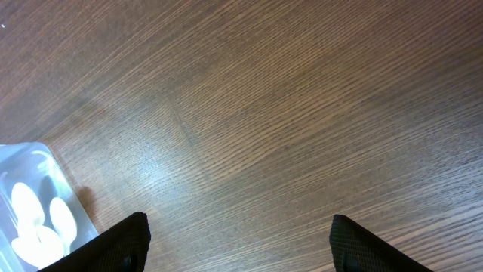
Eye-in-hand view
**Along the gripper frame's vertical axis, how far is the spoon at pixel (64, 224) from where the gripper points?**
137 mm down

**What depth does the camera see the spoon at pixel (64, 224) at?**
around 278 mm

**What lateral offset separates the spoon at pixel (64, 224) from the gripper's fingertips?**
201 mm to the left

